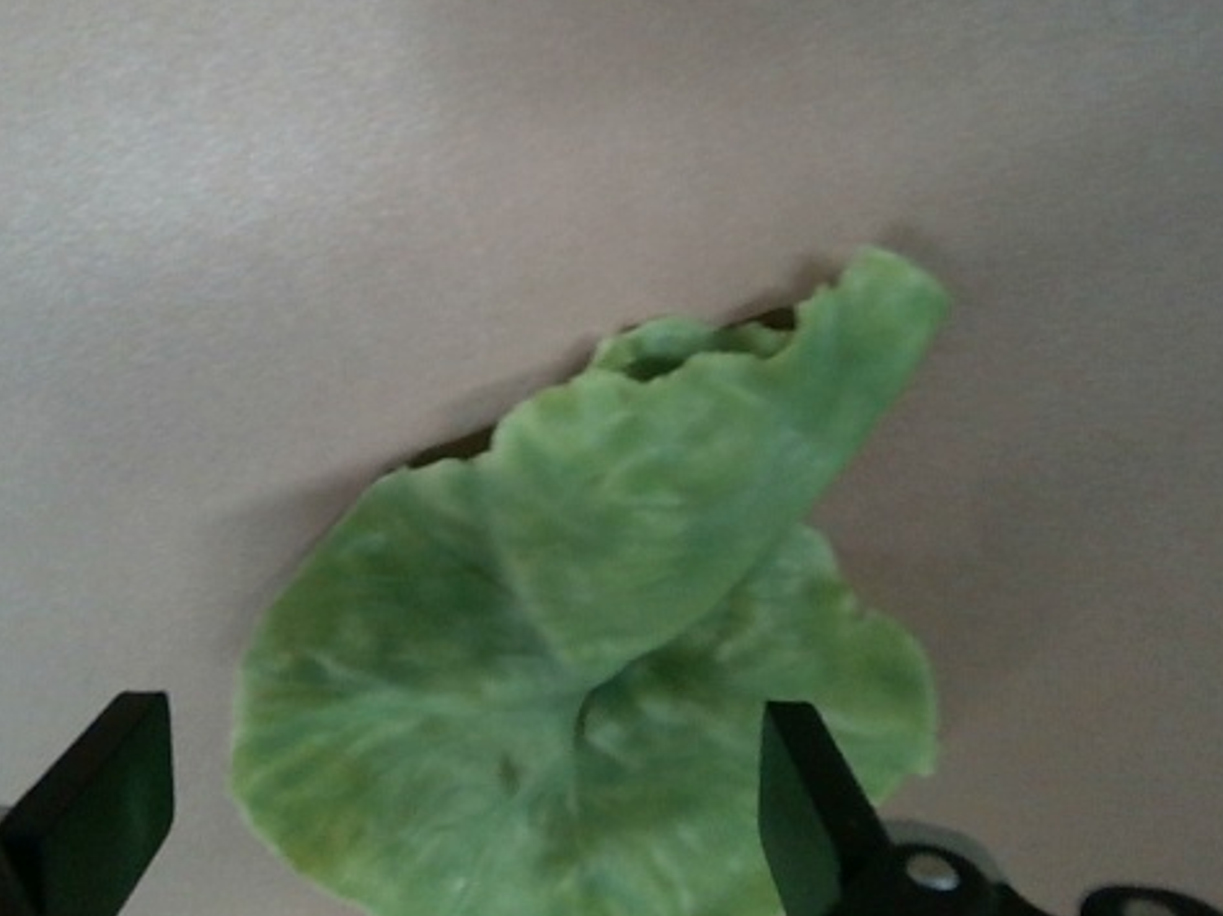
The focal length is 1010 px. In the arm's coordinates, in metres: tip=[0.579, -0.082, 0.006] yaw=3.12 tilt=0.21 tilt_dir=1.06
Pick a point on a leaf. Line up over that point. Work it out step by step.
Leaf: pixel (601, 699)
Spot straight below the gripper: (473, 725)
Offset right in the picture ≈ 0.022 m
Offset up in the picture ≈ 0.005 m
Picture right, in the arm's axes = (cos(yaw), sin(yaw)) = (cos(3.12), sin(3.12)) = (-1.000, 0.022)
Picture up, in the arm's axes = (-sin(yaw), cos(yaw)) = (-0.022, -1.000)
Move = offset right × picture right + offset up × picture up = 0.022 × (-1.000, 0.022) + 0.005 × (-0.022, -1.000) = (-0.022, -0.005) m
New position = tip + move = (0.579, -0.082) + (-0.022, -0.005) = (0.557, -0.087) m
Distance to move = √((-0.022)² + (-0.005)²) = 0.023 m
Lined up already (within 0.02 m)? 0.023 ≥ 0.02, so no
